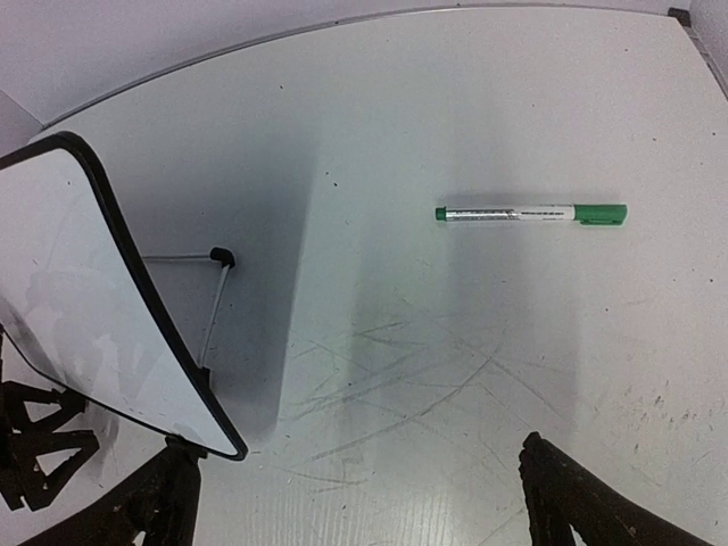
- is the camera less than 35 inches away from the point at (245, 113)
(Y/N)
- Y
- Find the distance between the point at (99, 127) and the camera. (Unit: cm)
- 48.3 centimetres
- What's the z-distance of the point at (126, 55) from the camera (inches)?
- 18.9 inches
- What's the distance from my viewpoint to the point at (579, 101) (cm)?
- 27.8 centimetres
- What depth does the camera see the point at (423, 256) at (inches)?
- 10.6 inches
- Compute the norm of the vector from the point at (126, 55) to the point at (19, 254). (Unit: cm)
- 47.6 centimetres
